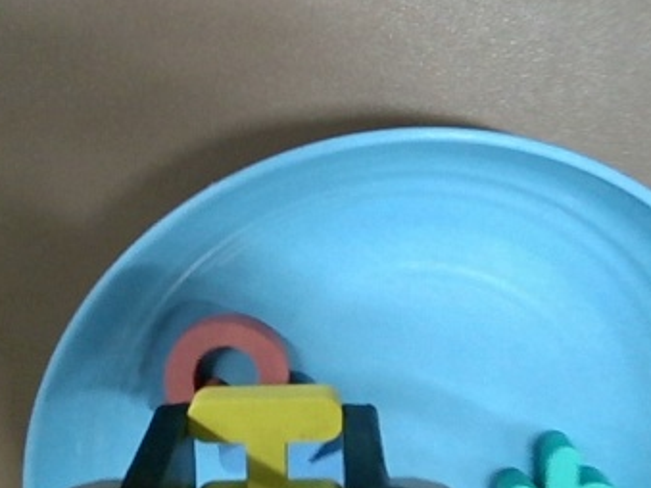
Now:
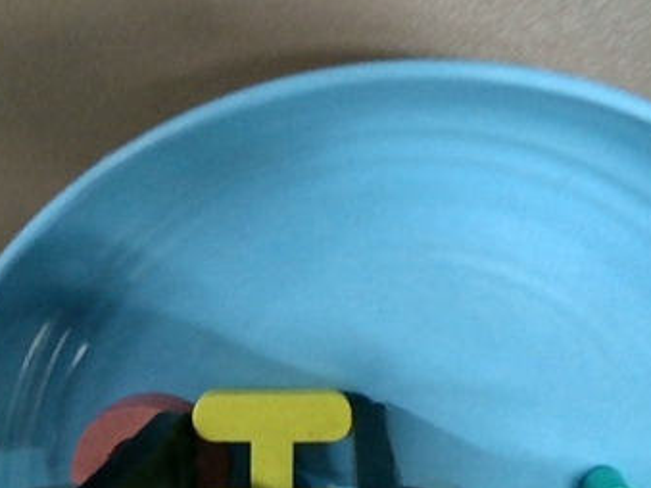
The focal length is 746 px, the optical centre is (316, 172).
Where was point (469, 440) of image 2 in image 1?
[455, 409]
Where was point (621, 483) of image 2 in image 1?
[567, 443]
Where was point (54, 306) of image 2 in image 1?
[146, 294]
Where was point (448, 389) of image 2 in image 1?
[442, 368]
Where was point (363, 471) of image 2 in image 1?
on the gripper
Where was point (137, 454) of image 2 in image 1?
on the gripper
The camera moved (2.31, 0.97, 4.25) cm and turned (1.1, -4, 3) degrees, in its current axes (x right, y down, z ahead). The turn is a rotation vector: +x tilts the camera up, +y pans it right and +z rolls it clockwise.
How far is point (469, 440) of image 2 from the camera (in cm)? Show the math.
In image 1: (455, 409)
Lens distortion: small
Corrected for the turn = (455, 409) rotated by (-1.1, 4, -3) degrees = (524, 420)
Parallax in x = 524 − 469 = 55 px
Pixels from centre = 524 − 316 = 208 px
Depth = (focal length × move right − pixels from centre × move ahead) / parallax = (746 × 2.31 − 208 × 4.25) / 55 = (1723.26 − 884) / 55 = 839.26 / 55 = 15.3 cm
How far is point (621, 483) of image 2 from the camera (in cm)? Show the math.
In image 1: (567, 443)
Lens distortion: small
Corrected for the turn = (567, 443) rotated by (-1.1, 4, -3) degrees = (643, 452)
Parallax in y = 452 − 483 = -31 px
Pixels from centre = 452 − 172 = 280 px
Depth = (focal length × move down − pixels from centre × move ahead) / parallax = (746 × 0.97 − 280 × 4.25) / (-31) = (723.62 − 1190) / (-31) = -466.38 / (-31) = 15.0 cm
